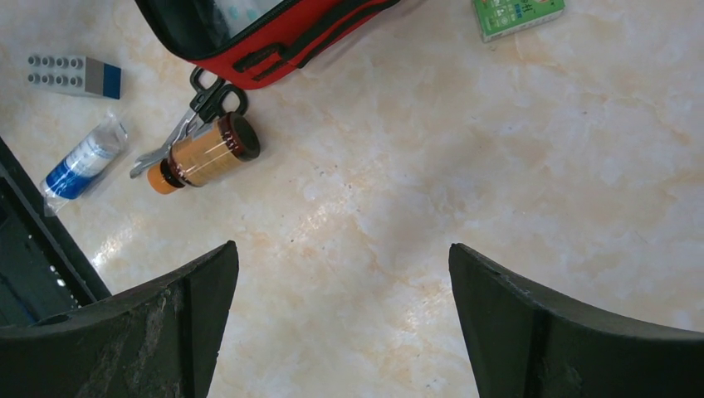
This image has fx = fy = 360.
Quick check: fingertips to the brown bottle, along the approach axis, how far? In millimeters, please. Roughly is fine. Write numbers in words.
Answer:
one hundred forty-five millimetres
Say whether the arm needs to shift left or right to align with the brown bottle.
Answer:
left
